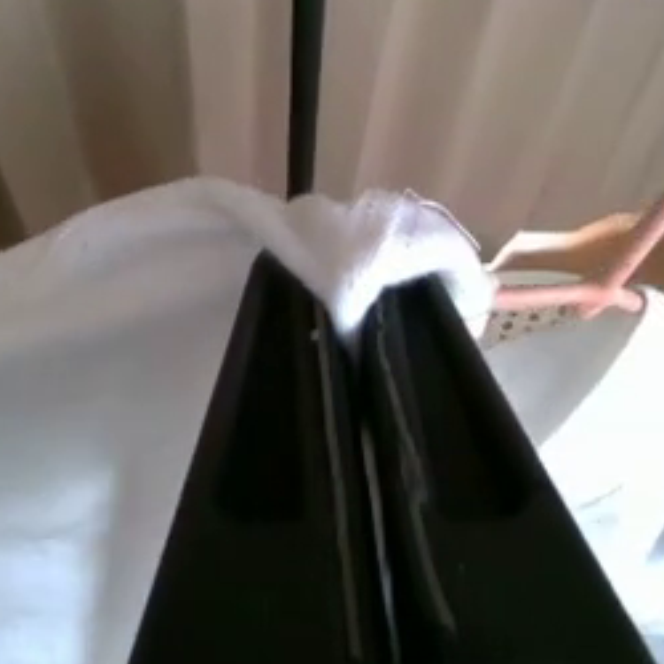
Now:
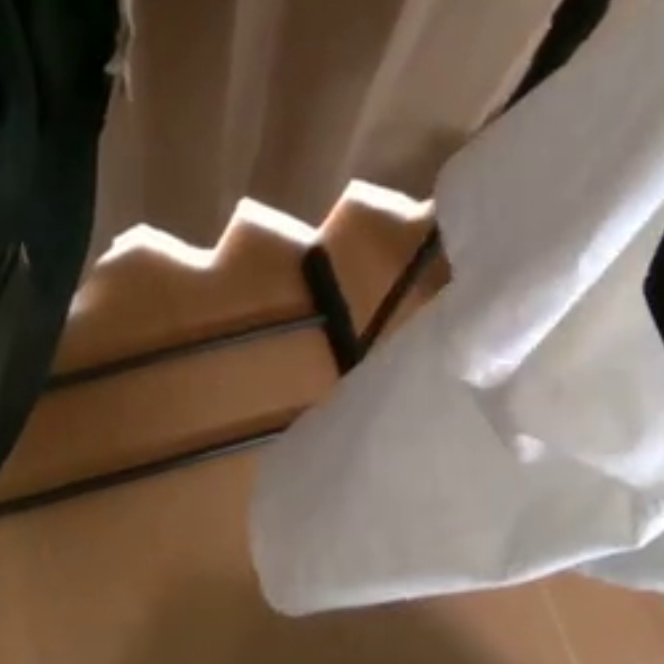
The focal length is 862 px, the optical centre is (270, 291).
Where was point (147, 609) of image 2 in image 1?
out of view
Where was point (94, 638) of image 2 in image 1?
out of view
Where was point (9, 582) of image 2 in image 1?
out of view
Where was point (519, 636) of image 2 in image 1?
out of view
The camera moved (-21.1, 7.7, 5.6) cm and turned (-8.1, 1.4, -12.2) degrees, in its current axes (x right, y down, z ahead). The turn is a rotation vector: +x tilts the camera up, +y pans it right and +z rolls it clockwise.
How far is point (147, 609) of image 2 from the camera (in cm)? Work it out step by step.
Match in image 1: out of view, so can't triangulate
Depth by eye ≈ 118.1 cm
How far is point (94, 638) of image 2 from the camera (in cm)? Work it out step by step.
Match in image 1: out of view, so can't triangulate
Depth by eye ≈ 115.5 cm
